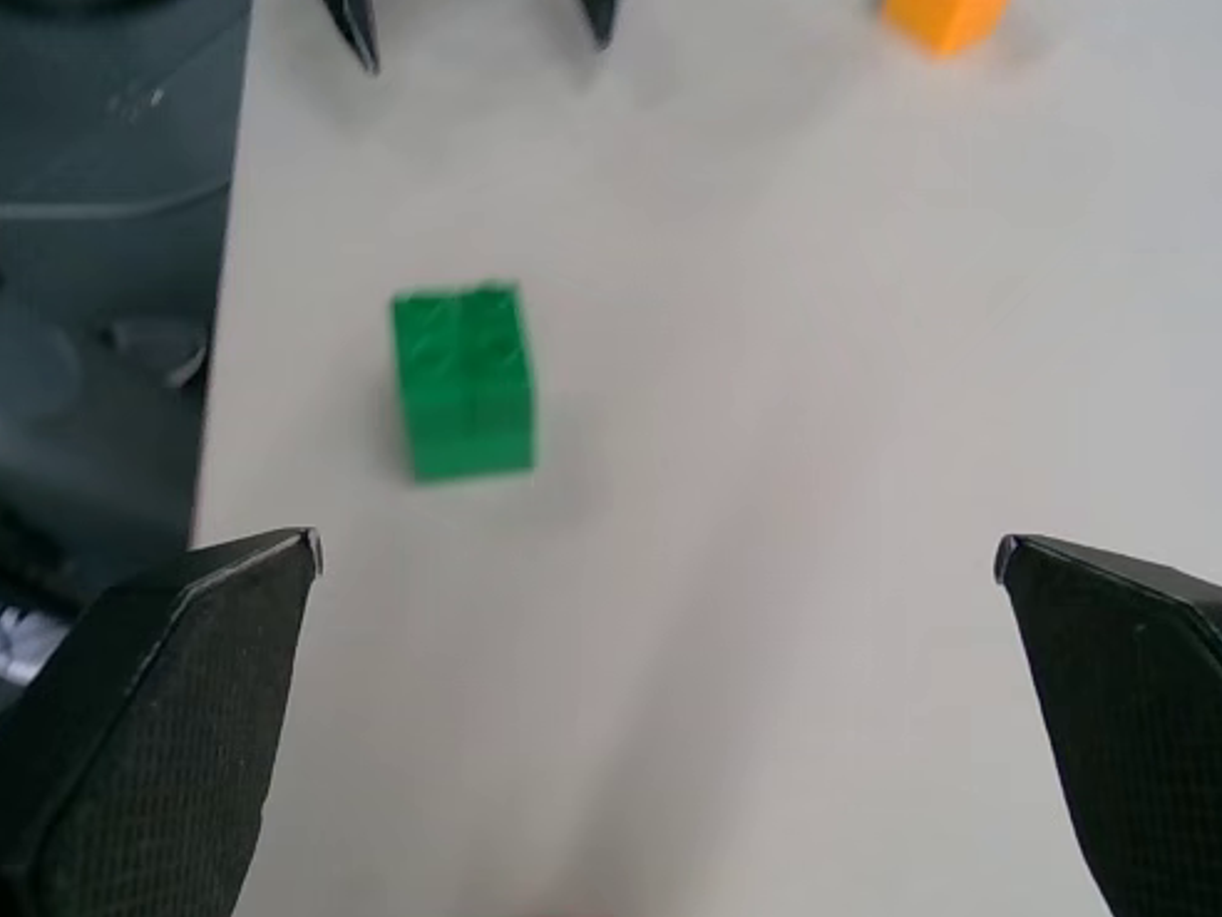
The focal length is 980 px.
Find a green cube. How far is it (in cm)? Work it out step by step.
Position in the image: (468, 381)
Endpoints: (455, 293), (476, 478)
Span in the image = √((476 - 455)² + (478 - 293)²) = 186 px
True span ≈ 4.4 cm
Depth = focal length · true span / span in the image = 980 · 4.4 / 186 = 23.2 cm
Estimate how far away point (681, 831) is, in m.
0.202
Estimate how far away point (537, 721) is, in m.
0.211
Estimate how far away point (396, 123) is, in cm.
30.9
